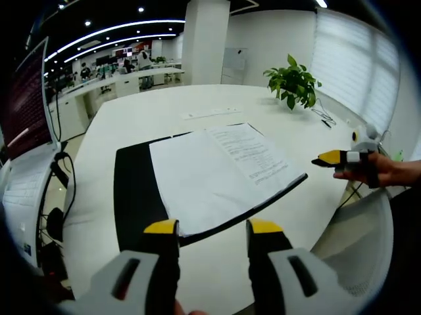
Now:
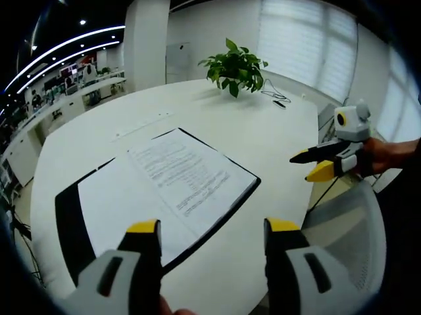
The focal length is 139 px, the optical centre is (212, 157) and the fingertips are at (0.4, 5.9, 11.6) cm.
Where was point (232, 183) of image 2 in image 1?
[289, 170]
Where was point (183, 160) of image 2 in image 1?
[253, 146]
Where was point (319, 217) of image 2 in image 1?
[346, 214]
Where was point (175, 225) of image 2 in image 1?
[247, 188]
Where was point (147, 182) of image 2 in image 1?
[225, 156]
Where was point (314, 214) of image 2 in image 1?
[342, 211]
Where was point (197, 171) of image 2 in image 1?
[264, 157]
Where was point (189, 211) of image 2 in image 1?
[258, 181]
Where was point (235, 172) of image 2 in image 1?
[291, 163]
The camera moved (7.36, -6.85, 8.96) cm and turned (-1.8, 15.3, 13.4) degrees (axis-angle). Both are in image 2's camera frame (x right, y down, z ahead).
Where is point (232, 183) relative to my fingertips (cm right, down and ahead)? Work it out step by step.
In image 1: (289, 170)
Lens distortion: large, but it has little effect on this depth
Without the rotation = (289, 170) rotated by (1.8, -15.3, -13.4) degrees = (246, 152)
Parallax in y = 152 - 183 = -31 px
Pixels from centre = 152 - 157 = -5 px
Depth = (focal length * move down - pixels from centre * move ahead) / parallax = (139 * (-6.85) - (-5) * 8.96) / (-31) = (-952.15 - (-44.8)) / (-31) = -907.35 / (-31) = 29.3 cm
Right of the camera ~ 4.4 cm
Down from the camera ~ 5.5 cm
From the fingertips = (right, down, depth) - fingertips = (4.4, 5.5, 29.3) - (0.4, 5.9, 11.6) = (4.0, -0.4, 17.7) cm
Between the fingers? no
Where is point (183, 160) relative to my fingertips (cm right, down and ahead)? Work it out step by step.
In image 1: (253, 146)
Lens distortion: too large to triangulate
Depth ~ 33.5 cm
Right of the camera = (x - centre x) * depth / focal length = (183 - 212) * 33.5 / 139 = -7.0 cm
Down from the camera = (y - centre y) * depth / focal length = (160 - 157) * 33.5 / 139 = 0.7 cm
From the fingertips = (right, down, depth) - fingertips = (-7.0, 0.7, 33.5) - (0.4, 5.9, 11.6) = (-7.4, -5.2, 21.9) cm
Between the fingers? no
